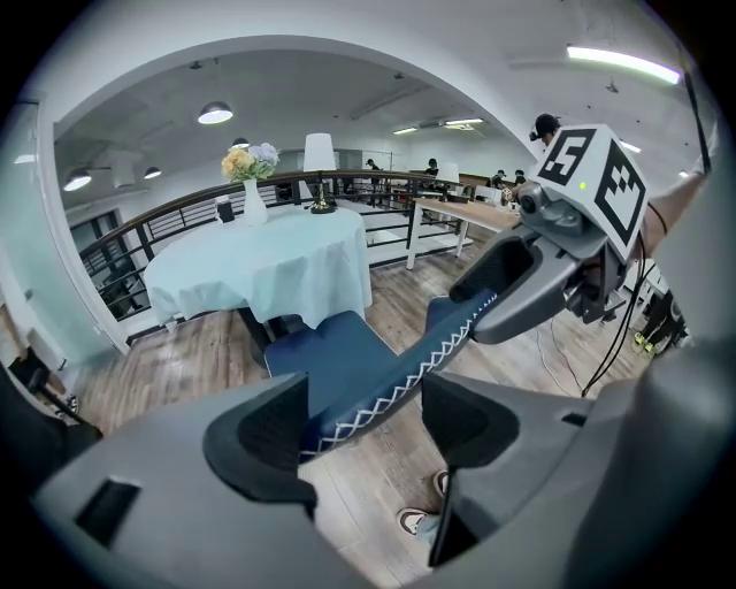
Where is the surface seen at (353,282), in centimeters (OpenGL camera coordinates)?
(-4.9, 3.5, -62.8)

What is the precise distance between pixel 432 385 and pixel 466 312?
8.2cm

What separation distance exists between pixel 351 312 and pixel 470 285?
21.86 inches

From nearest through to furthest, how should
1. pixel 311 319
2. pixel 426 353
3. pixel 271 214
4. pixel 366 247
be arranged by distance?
1. pixel 426 353
2. pixel 311 319
3. pixel 366 247
4. pixel 271 214

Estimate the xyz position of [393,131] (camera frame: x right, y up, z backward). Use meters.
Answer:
(0.975, 5.861, -4.975)

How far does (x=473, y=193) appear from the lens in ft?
7.614

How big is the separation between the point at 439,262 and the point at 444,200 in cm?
81.0

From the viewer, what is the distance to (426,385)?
8.1 centimetres

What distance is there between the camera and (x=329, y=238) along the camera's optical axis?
0.495 m

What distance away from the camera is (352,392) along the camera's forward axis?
0.256 ft

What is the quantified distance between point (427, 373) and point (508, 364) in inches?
51.70

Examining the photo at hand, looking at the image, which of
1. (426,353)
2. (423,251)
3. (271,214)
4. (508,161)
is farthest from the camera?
(508,161)

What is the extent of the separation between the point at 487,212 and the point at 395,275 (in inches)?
41.46

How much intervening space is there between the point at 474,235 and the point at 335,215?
349.4cm

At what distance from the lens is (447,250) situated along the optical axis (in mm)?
2389

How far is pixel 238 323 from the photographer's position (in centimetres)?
118.3

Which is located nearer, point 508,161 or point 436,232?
point 436,232

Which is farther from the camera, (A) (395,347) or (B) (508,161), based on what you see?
(B) (508,161)

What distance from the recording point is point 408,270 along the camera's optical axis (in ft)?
6.197

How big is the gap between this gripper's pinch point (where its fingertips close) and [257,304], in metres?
0.370

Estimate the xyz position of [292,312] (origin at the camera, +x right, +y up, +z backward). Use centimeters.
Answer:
(-21.5, -5.9, -47.6)

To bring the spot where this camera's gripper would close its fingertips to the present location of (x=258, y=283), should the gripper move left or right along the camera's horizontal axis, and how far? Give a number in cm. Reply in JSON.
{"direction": "left", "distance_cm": 25.5}

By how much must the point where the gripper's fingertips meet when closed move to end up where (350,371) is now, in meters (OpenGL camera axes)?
(-0.061, -0.192, -0.398)

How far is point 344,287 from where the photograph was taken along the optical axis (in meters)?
0.601

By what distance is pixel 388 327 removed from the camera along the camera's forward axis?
1.216 metres

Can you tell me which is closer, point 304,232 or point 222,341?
point 304,232

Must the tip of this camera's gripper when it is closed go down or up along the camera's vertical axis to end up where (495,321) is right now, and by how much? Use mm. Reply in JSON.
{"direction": "up", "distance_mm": 32}
